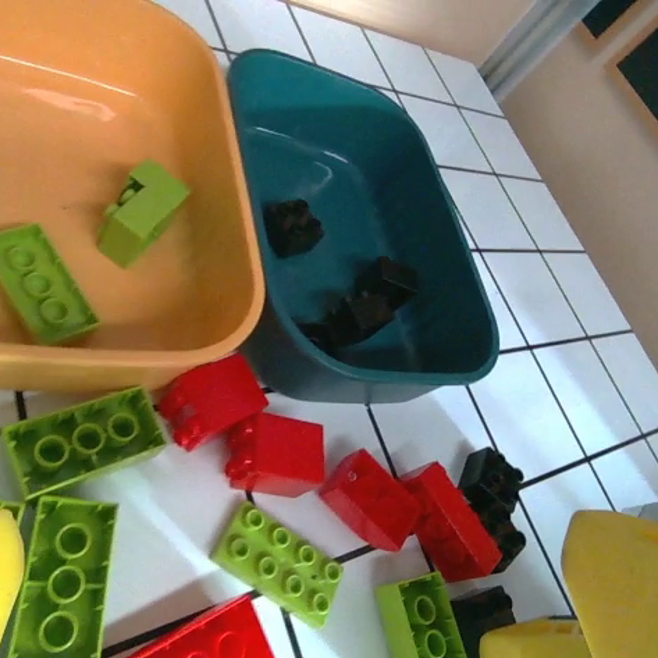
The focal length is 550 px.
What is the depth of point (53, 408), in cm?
25.8
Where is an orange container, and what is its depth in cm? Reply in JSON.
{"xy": [17, 110], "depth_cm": 32.4}
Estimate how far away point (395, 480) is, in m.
0.30
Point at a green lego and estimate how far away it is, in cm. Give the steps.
Location: (259, 550)
Opposite edges: (227, 529), (333, 600)
Size in the image = sqrt((333 - 227)^2 + (600 - 529)^2) = 128 px
True size: about 6.2 cm
Distance = focal length * true size / size in the image = 550 * 6.2 / 128 = 26.6 cm
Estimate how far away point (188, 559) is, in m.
0.26
